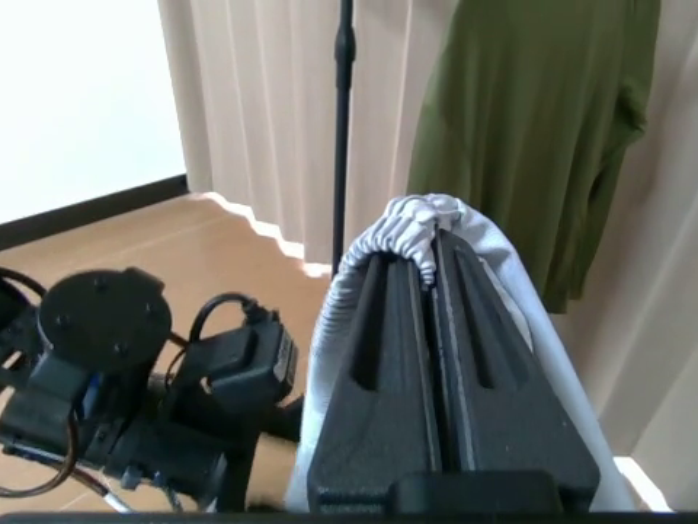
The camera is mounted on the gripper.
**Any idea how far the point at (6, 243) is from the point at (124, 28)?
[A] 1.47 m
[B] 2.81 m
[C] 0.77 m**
C

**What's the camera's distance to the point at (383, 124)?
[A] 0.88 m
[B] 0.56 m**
A

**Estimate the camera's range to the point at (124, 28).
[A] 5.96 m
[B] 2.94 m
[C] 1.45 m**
C

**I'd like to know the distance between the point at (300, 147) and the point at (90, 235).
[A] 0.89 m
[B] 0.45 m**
A

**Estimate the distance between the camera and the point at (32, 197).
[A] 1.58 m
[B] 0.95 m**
A

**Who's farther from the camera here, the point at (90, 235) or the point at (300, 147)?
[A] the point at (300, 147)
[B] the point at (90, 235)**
B

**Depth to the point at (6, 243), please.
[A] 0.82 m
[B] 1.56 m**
B

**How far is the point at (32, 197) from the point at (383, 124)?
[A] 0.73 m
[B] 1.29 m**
B

